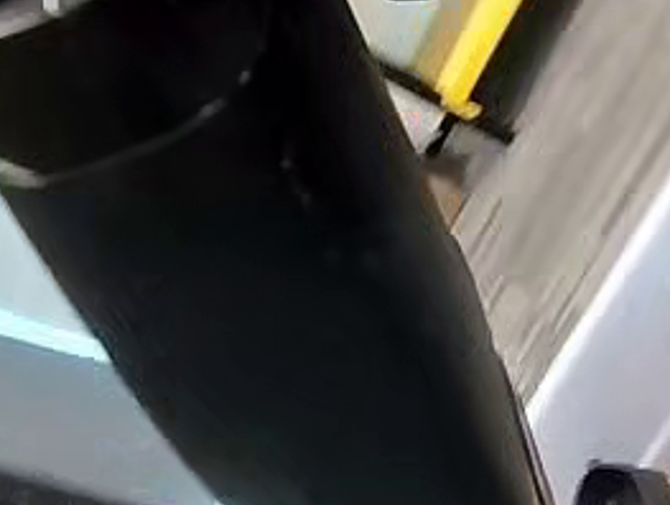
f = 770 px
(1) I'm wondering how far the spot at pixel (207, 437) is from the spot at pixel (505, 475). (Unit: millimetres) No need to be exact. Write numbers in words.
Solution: Thirty-seven millimetres
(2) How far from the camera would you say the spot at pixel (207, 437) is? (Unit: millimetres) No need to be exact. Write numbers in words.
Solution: Eighty-one millimetres
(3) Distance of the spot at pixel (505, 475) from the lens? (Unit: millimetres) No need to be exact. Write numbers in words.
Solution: Ninety-four millimetres
